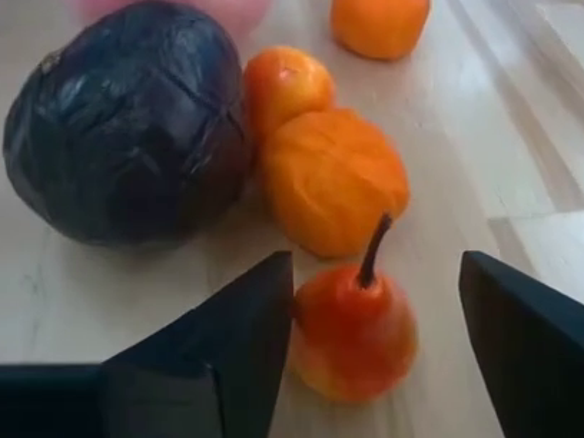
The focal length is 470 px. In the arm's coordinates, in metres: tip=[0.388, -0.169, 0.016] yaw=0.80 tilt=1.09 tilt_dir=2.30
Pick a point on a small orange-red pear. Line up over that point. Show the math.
Small orange-red pear: at (354, 332)
Where the gripper would land: (385, 272)
Gap right in the image ≈ -0.007 m
Gap up in the image ≈ -0.015 m
Image right, in the arm's axes = (cos(yaw), sin(yaw)) = (cos(0.80), sin(0.80)) = (0.697, 0.717)
Image up, in the arm's axes = (-sin(yaw), cos(yaw)) = (-0.717, 0.697)
Move = gap right × image right + gap up × image up = -0.007 × (0.697, 0.717) + (-0.015) × (-0.717, 0.697) = (0.006, -0.015) m
Goal = tip + move = (0.388, -0.169) + (0.006, -0.015) = (0.394, -0.184) m
Distance to move = √(0.006² + (-0.015)²) = 0.016 m
Already lined up (within 0.02 m)? 0.016 < 0.02, so yes
